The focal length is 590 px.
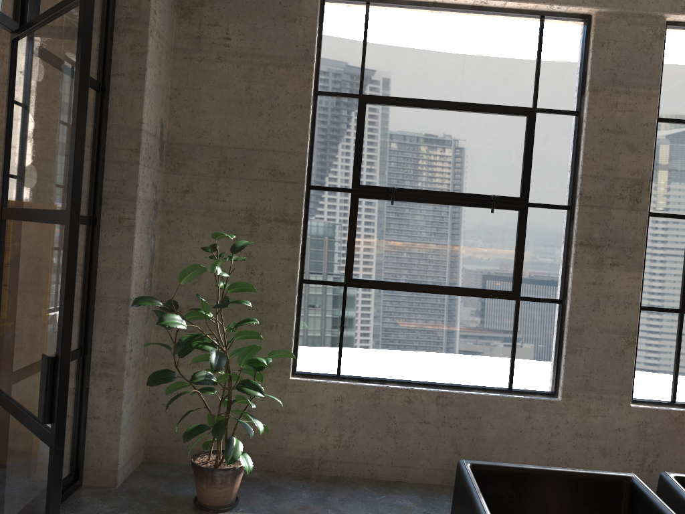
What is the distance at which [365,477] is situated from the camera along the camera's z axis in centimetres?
392

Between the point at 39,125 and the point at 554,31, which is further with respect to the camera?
the point at 554,31

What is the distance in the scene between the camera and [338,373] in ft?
13.0

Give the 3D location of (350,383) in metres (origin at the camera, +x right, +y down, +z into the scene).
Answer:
(0.05, 0.83, 3.90)

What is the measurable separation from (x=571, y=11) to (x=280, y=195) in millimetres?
2238

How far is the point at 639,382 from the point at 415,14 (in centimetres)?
286

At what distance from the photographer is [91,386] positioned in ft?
11.4

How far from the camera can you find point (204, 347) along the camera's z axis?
3372 mm

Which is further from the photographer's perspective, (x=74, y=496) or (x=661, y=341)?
(x=661, y=341)

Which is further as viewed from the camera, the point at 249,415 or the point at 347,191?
the point at 347,191

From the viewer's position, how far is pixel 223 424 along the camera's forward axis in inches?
127

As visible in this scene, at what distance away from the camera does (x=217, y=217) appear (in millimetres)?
3880

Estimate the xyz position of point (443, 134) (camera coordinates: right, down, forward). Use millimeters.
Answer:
(667, -813, 3928)

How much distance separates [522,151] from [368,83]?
1.11 meters

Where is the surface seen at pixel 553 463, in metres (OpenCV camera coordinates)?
(1.39, 1.36, 3.91)

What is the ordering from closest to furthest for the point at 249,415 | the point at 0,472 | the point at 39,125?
1. the point at 39,125
2. the point at 0,472
3. the point at 249,415

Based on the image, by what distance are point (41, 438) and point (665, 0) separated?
4196 millimetres

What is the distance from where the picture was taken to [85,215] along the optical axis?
3.30 m

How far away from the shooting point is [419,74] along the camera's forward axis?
12.9ft

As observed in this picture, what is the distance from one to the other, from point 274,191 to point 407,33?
1.37 m

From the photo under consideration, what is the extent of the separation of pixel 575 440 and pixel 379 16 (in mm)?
3077

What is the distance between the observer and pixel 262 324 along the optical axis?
12.8 feet

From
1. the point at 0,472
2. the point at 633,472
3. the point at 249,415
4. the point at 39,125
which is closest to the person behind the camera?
the point at 39,125
